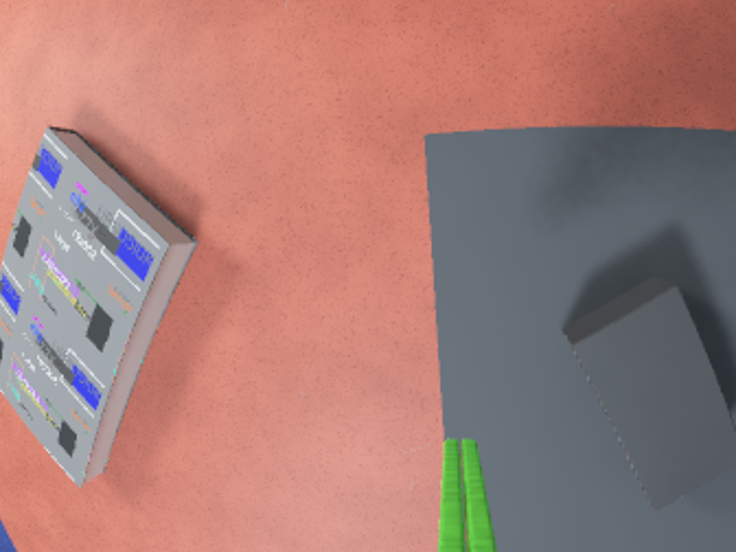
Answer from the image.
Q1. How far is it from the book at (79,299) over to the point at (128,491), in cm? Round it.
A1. 16 cm

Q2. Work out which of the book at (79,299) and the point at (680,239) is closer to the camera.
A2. the point at (680,239)

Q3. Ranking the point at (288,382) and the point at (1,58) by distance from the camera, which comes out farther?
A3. the point at (1,58)

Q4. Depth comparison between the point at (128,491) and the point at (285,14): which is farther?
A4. the point at (128,491)

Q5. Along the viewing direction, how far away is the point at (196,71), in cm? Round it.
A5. 27 cm

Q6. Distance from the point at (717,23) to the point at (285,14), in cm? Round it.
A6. 25 cm

